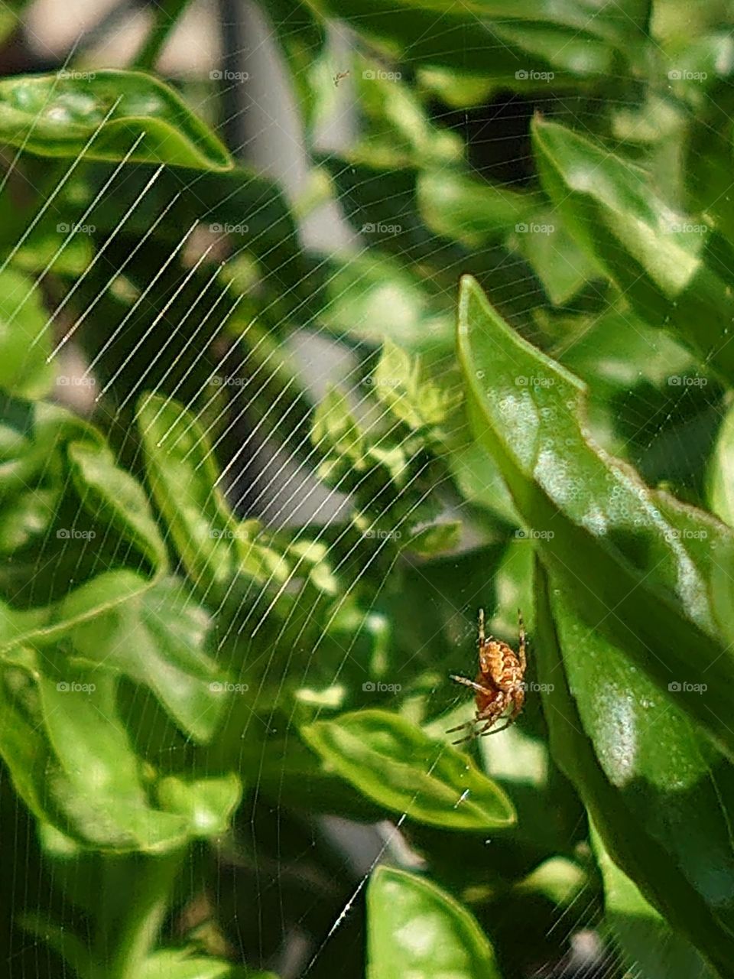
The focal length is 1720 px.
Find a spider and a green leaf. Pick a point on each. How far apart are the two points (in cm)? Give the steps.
Spider: at (495, 682), depth ≈ 24.7 cm
Green leaf: at (409, 771), depth ≈ 24.1 cm
Difference in the image plane ≈ 1.7 cm
Depth difference = 24.7 − 24.1 = 0.6 cm
Distance = √(difference in the image plane² + depth difference²) = √(1.7² + 0.6²) = 1.8 cm
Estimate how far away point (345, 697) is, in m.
0.248
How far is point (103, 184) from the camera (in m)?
0.240
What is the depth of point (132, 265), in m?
0.242
